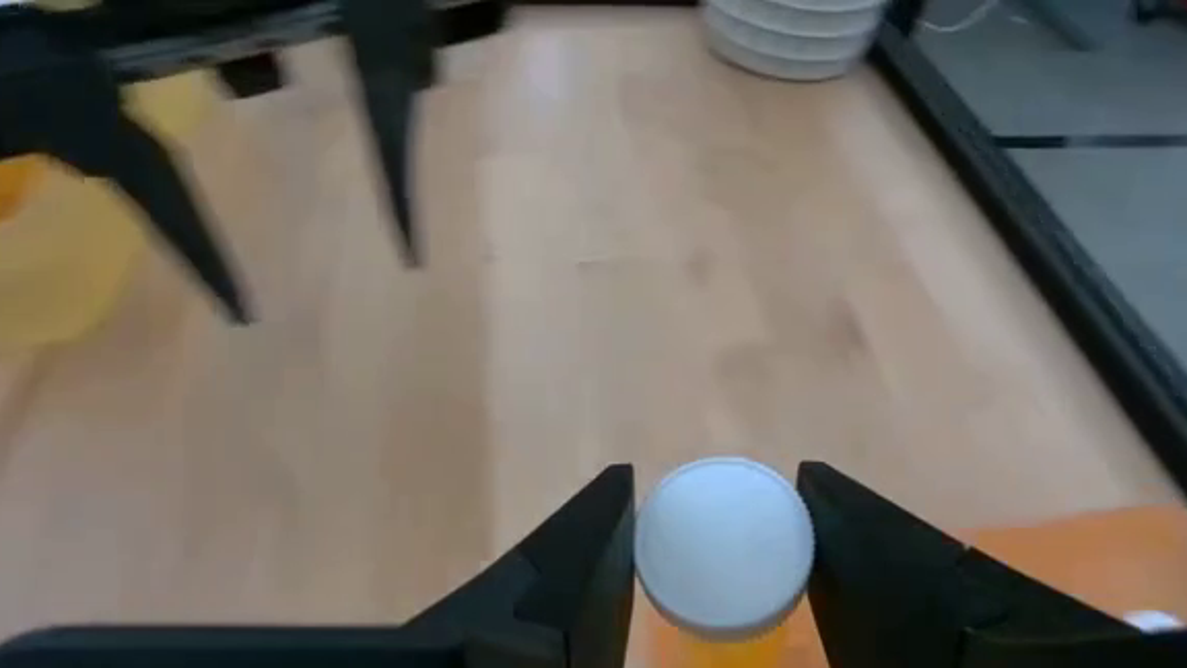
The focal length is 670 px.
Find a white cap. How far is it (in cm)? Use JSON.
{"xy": [724, 532], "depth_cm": 9.5}
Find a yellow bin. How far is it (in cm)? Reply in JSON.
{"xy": [64, 227], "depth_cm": 27.5}
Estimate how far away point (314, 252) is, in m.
0.342
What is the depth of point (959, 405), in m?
0.314
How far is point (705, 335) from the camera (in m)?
0.329
